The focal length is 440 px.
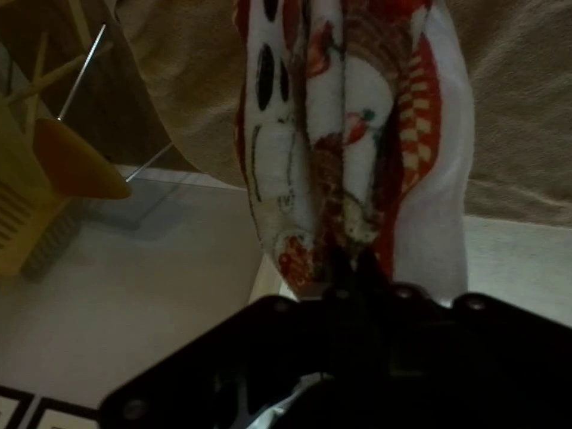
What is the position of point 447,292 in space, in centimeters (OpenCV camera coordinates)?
(5.8, 2.8, 15.8)

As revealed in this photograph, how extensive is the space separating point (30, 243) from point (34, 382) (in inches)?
24.60

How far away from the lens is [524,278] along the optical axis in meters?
2.00

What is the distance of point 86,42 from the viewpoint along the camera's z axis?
1.76 meters

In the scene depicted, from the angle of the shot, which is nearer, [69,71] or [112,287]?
[69,71]

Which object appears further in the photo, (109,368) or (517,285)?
(517,285)

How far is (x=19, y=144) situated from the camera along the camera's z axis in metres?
1.20

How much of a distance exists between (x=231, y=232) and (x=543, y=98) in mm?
1681

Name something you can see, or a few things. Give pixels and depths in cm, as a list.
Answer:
- dish towel (280,149): 16.7 cm

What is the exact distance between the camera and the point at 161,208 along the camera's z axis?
226.9 centimetres

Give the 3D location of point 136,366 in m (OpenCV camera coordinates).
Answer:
(-0.614, 0.627, 1.776)

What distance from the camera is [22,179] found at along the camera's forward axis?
4.537ft

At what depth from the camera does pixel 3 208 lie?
1.92 meters

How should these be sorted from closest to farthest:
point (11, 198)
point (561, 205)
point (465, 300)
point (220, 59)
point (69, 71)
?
point (465, 300), point (220, 59), point (561, 205), point (69, 71), point (11, 198)

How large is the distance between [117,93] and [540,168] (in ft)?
6.12

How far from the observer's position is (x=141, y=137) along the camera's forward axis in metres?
2.26

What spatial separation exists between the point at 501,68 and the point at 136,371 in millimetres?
1709

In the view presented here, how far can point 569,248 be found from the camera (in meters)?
1.75
